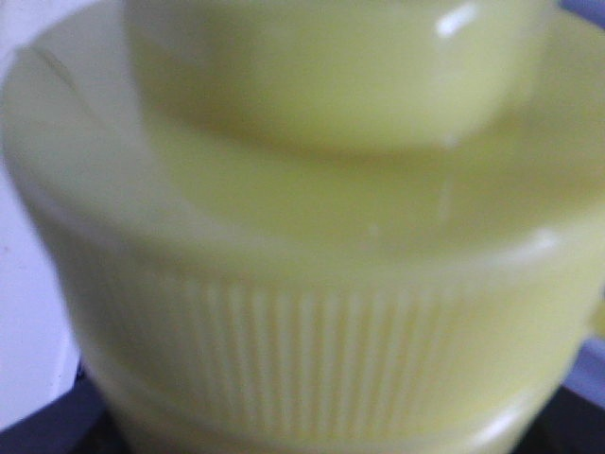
When the spot at 89,138 and the spot at 186,292 are compared by camera distance, the farther is the spot at 89,138.
The photo places the spot at 112,344 at a depth of 7.6 centimetres.
The distance between the lens and the spot at 290,247 is 10.0 centimetres.
Measured from the camera, the spot at 430,387 is 7.7 centimetres away.
Seen from the camera, the spot at 509,210 lies at a depth of 18.8 centimetres.
